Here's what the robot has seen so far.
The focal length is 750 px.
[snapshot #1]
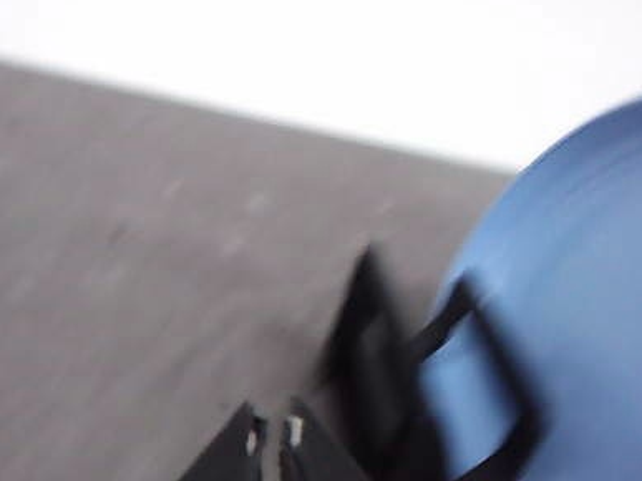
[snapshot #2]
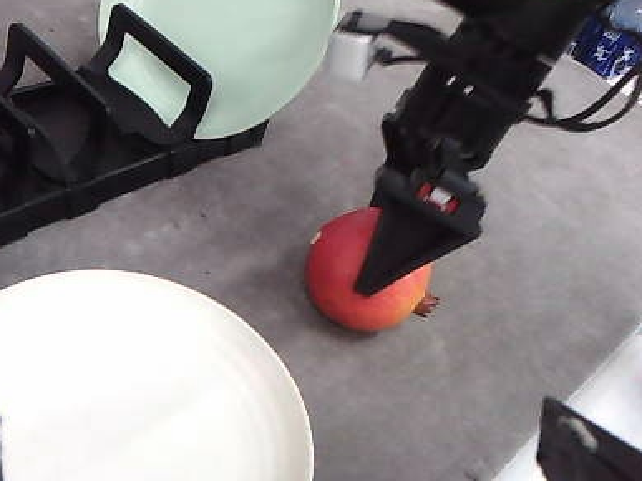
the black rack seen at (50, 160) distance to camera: 47 cm.
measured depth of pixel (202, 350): 44 cm.
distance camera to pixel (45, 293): 41 cm.
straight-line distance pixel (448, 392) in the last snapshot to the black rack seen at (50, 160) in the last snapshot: 30 cm.
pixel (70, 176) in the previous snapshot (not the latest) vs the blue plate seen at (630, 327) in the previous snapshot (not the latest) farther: Pixel (70, 176) in the previous snapshot (not the latest).
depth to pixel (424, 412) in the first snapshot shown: 28 cm.
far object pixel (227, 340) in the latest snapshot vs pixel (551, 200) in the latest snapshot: Pixel (551, 200) in the latest snapshot.
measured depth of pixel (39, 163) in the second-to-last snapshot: 55 cm.
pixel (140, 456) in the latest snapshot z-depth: 38 cm.
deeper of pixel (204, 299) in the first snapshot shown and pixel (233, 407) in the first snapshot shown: Pixel (204, 299) in the first snapshot shown.
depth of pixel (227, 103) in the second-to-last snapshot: 74 cm.
